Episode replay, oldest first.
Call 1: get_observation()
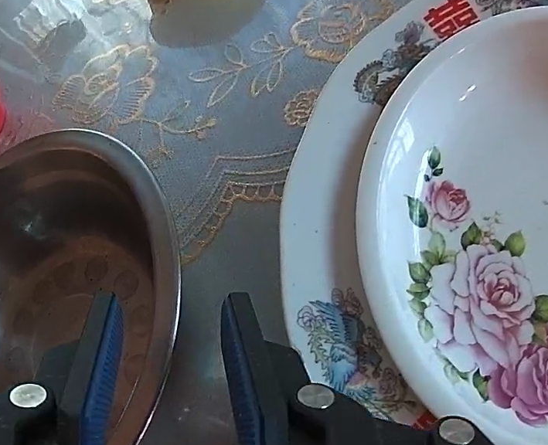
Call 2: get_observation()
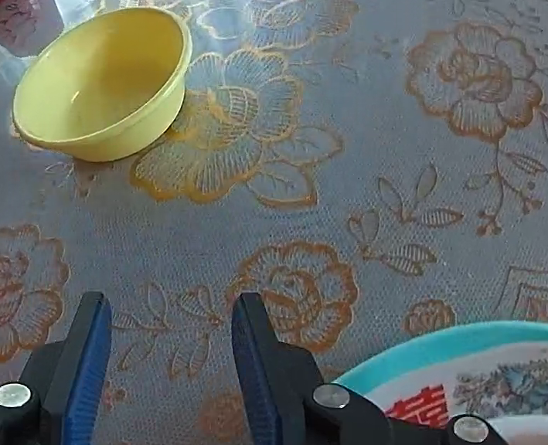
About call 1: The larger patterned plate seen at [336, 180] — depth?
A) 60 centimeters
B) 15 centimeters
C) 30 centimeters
B)

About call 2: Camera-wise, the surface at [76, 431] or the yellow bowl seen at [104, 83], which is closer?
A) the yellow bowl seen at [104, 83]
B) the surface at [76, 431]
B)

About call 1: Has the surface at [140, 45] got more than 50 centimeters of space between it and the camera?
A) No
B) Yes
A)

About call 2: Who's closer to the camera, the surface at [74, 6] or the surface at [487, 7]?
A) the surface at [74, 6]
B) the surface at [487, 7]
B)

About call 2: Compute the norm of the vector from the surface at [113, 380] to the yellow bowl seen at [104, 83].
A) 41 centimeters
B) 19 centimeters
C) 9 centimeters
B)

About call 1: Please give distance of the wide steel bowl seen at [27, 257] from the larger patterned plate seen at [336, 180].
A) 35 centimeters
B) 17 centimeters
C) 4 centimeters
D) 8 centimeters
B)

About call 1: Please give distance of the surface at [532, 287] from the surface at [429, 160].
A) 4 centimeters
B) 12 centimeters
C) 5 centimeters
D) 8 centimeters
C)

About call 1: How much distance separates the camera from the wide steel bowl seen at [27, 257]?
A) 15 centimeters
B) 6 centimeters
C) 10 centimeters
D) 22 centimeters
D)

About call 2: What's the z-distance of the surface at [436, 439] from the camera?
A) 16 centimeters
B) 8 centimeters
B)

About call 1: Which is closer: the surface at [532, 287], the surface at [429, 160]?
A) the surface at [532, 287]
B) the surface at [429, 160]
A)

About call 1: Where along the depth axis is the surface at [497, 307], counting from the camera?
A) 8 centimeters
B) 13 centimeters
B)

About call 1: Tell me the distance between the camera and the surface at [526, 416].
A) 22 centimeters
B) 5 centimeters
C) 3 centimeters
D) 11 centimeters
D)

